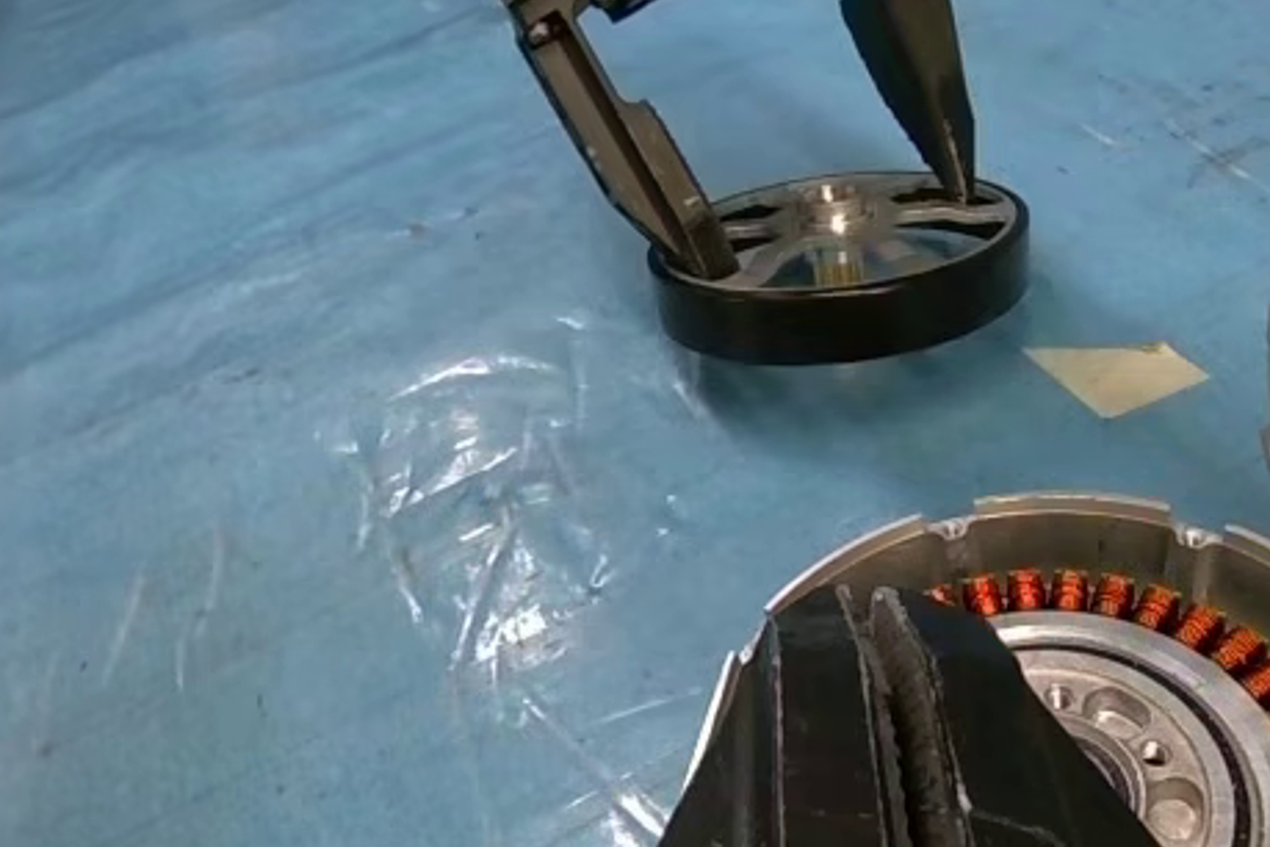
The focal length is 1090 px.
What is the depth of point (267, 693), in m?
0.216
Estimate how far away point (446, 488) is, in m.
0.244
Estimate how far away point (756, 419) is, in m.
0.242
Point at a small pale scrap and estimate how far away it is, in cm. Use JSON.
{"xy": [1116, 380], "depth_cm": 22.8}
